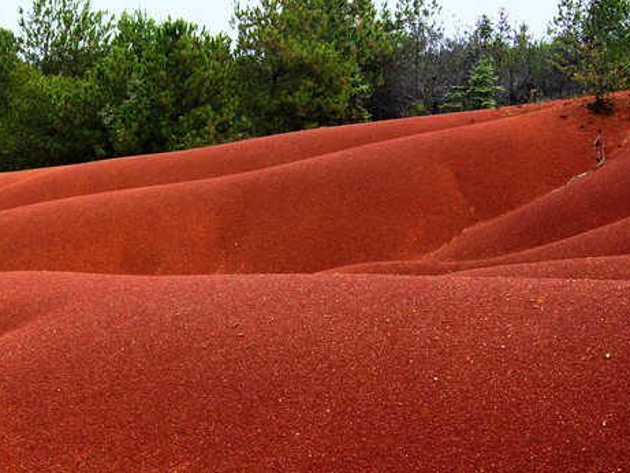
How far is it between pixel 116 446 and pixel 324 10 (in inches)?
1300

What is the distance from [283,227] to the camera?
13755mm

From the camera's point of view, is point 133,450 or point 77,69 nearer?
point 133,450

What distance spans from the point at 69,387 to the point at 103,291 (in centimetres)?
213

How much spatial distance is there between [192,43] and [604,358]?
74.5 feet

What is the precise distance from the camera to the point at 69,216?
1415 centimetres

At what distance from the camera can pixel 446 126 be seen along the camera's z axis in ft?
63.1

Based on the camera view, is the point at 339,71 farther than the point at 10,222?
Yes

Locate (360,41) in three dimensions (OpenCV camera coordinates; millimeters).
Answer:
(2089, -9422, 34094)

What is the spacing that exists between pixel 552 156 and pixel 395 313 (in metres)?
10.5

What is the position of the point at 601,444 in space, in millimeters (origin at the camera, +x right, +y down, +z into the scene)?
(1874, 1378, 4565)

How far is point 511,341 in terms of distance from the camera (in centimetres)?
559

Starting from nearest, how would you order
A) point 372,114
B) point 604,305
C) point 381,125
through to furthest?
point 604,305 → point 381,125 → point 372,114

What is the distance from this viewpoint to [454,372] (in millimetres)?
5331

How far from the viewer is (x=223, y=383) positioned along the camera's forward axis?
558 cm

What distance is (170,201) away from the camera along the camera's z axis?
14.7 m

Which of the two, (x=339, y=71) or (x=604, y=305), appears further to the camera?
(x=339, y=71)

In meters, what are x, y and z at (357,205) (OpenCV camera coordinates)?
(0.84, -0.62, 14.19)

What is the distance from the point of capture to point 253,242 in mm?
13547

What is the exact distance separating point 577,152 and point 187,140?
45.4 feet

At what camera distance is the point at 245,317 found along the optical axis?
649cm

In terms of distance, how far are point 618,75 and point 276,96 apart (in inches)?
589

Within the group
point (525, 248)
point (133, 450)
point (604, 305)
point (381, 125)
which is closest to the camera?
point (133, 450)
